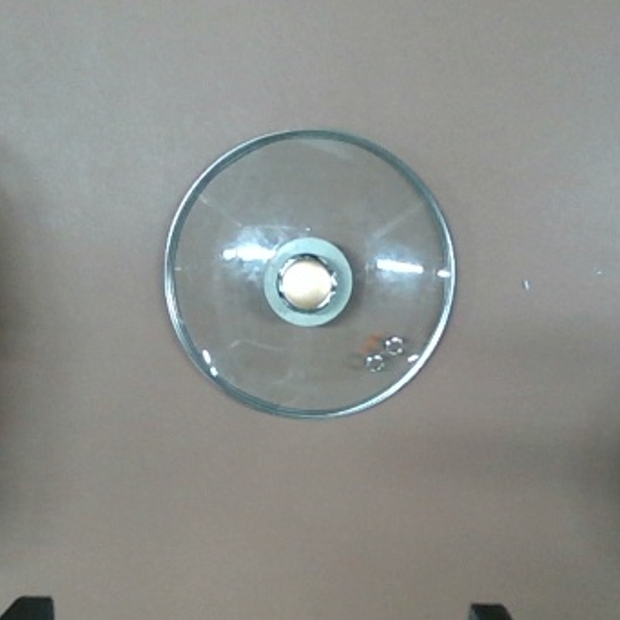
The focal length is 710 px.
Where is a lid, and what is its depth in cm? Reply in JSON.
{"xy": [310, 254], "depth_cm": 53.9}
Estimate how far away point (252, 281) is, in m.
0.592
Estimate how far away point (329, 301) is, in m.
0.545
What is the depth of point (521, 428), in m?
0.607
